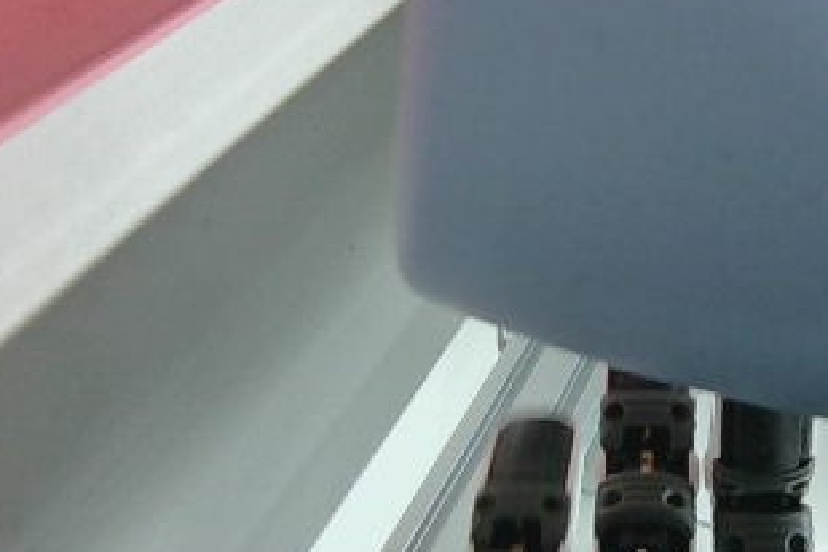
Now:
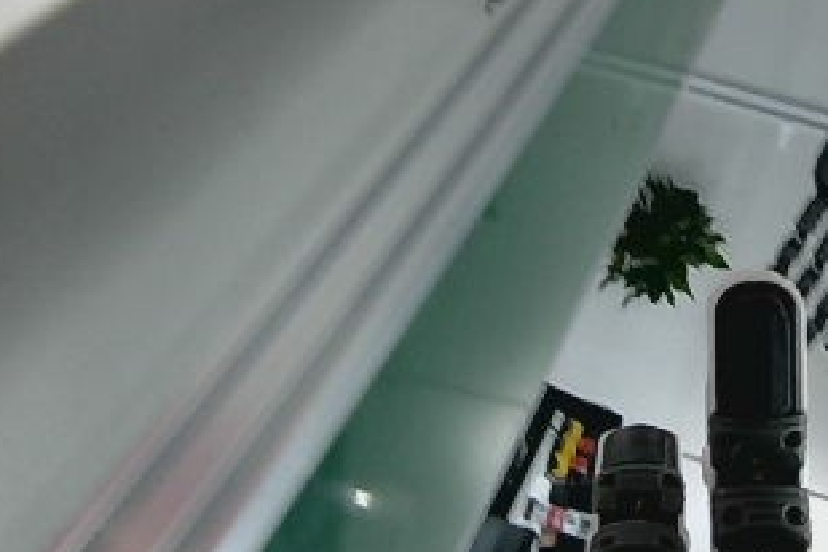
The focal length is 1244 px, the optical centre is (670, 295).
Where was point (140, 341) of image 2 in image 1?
[244, 502]
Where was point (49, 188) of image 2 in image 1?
[164, 369]
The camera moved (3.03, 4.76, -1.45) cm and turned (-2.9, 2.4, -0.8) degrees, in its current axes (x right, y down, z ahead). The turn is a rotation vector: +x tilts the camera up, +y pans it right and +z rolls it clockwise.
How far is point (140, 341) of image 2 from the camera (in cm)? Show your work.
In image 1: (244, 502)
Lens distortion: small
Corrected for the turn = (244, 502) rotated by (2.9, -2.4, 0.8) degrees = (186, 434)
Parallax in y = 434 − 341 = 93 px
Pixels from centre = 434 − 295 = 139 px
Depth = (focal length × move down − pixels from centre × move ahead) / parallax = (1244 × 4.76 − 139 × (-1.45)) / 93 = (5921.44 − (-201.55)) / 93 = 6122.99 / 93 = 65.8 cm
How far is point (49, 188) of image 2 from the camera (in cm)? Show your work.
In image 1: (164, 369)
Lens distortion: small
Corrected for the turn = (164, 369) rotated by (2.9, -2.4, 0.8) degrees = (102, 299)
Parallax in y = 299 − 188 = 111 px
Pixels from centre = 299 − 295 = 4 px
Depth = (focal length × move down − pixels from centre × move ahead) / parallax = (1244 × 4.76 − 4 × (-1.45)) / 111 = (5921.44 − (-5.8)) / 111 = 5927.24 / 111 = 53.4 cm
